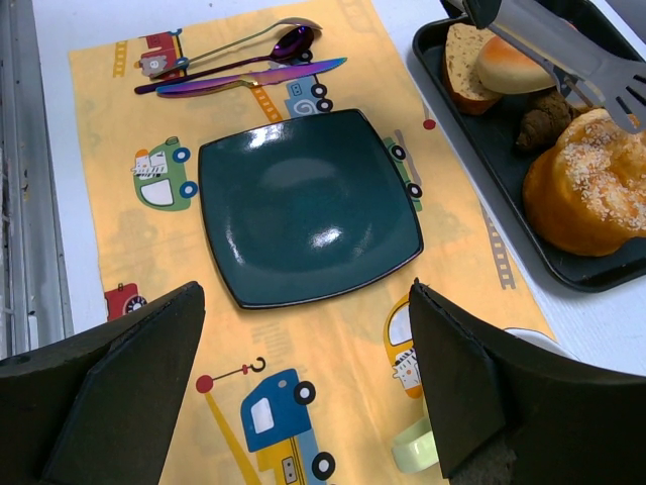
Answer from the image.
> Depth-wise, which is further back, pixel (172, 370) or pixel (322, 248)?
Pixel (322, 248).
> How far back from the lens is pixel (251, 377)?
32.2 cm.
> what is distance of pixel (315, 231) to the camera
35.5 cm.
> Where along the depth axis is pixel (606, 171), counting from the camera?
31.4 cm.
> Along the viewing direction, how far away is pixel (468, 310)?
34.8 cm.
> What's the length of the vector from pixel (322, 248) to pixel (141, 71)?
30.3 cm.
